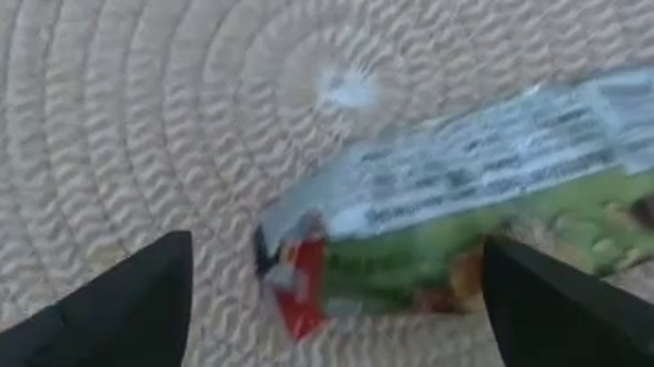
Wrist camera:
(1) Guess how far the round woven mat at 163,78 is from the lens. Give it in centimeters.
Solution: Its depth is about 14.3 cm.
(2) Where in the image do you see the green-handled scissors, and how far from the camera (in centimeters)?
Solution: I can't spot any green-handled scissors.
